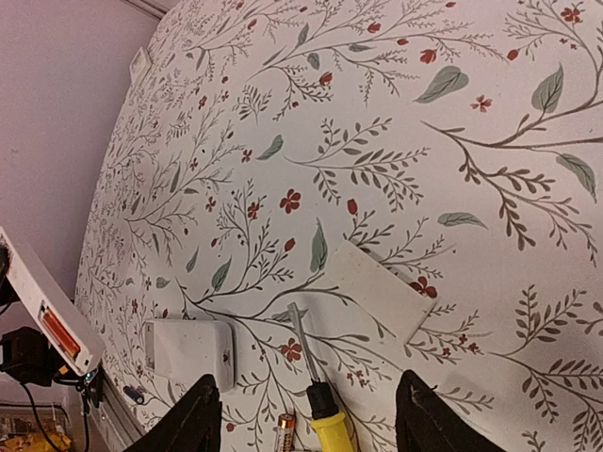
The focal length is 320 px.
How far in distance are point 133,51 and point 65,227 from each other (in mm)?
440

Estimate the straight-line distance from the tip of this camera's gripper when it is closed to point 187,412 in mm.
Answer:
39

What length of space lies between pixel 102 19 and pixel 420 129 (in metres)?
0.783

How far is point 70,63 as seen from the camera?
1.696 ft

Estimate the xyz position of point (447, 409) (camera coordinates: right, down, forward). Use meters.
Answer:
(0.036, 0.047, 0.067)

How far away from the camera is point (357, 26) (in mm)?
209

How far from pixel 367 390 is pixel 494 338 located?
0.070 m

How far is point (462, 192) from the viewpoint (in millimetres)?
143

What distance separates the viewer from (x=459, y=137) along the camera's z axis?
149mm

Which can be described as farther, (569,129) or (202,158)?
(202,158)

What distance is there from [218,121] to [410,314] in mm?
248

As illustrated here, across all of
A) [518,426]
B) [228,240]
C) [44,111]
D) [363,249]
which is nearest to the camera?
[518,426]

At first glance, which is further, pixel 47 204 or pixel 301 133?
pixel 47 204

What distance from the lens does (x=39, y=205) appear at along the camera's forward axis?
520mm

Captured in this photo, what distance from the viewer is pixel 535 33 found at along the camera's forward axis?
0.409 ft

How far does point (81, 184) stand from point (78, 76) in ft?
0.796

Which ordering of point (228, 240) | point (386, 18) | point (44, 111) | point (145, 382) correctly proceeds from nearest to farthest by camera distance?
point (386, 18) → point (228, 240) → point (145, 382) → point (44, 111)

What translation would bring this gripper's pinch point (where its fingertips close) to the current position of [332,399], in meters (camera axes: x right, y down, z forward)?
(0.014, 0.040, 0.059)

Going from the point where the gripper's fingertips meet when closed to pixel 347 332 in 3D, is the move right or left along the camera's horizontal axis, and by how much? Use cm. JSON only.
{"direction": "right", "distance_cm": 2.2}

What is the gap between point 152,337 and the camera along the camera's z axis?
26.6cm

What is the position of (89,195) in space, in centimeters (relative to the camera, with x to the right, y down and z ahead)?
(-47.4, -6.5, 60.6)

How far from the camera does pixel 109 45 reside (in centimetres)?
57.7

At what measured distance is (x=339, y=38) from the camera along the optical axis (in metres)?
0.217

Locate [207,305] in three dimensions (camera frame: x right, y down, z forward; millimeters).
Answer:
(-77, 65, 247)

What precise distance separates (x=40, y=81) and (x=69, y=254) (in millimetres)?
386

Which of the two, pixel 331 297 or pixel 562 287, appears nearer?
pixel 562 287

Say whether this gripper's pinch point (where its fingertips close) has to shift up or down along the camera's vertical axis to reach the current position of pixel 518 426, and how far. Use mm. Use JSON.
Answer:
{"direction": "down", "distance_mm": 37}
